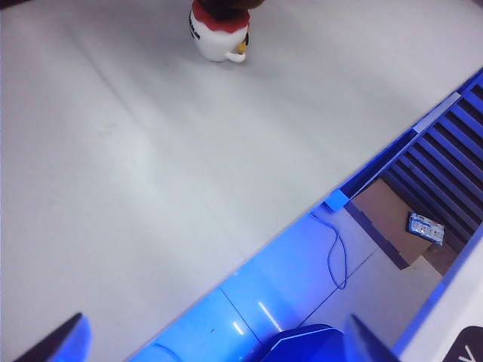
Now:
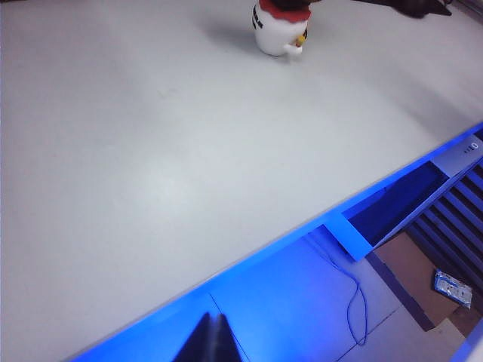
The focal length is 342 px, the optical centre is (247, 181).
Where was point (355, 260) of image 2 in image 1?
[333, 211]
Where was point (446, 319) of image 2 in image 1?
[420, 256]
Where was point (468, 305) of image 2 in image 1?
[440, 242]
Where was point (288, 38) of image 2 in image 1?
[228, 46]
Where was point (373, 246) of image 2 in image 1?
[350, 197]
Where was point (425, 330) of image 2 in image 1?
[400, 269]
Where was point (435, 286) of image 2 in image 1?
[409, 228]
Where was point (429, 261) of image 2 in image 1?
[405, 204]
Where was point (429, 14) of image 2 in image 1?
out of view
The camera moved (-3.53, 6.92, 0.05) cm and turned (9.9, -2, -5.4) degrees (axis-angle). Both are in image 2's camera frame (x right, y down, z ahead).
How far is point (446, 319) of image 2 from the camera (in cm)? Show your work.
In image 1: (420, 256)
Lens distortion: small
With the camera's turn undone = (420, 256) rotated by (-9.9, 2, 5.4) degrees = (435, 341)
Parallax in y = 341 - 319 = 22 px
Pixels from centre = 341 - 181 = 160 px
Depth = (focal length * move down - pixels from centre * move ahead) / parallax = (342 * 6.92 - 160 * 0.05) / 22 = (2366.64 - 8) / 22 = 2358.64 / 22 = 107.2 cm
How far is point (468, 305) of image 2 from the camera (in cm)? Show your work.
In image 1: (440, 242)
Lens distortion: small
With the camera's turn undone = (440, 242) rotated by (-9.9, 2, 5.4) degrees = (457, 328)
Parallax in y = 328 - 305 = 23 px
Pixels from centre = 328 - 181 = 147 px
Depth = (focal length * move down - pixels from centre * move ahead) / parallax = (342 * 6.92 - 147 * 0.05) / 23 = (2366.64 - 7.35) / 23 = 2359.29 / 23 = 102.6 cm
